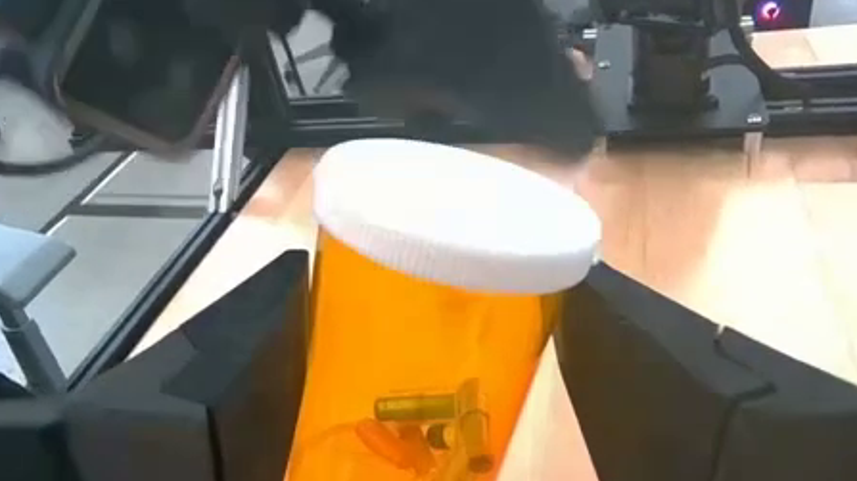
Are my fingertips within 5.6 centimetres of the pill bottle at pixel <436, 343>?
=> yes
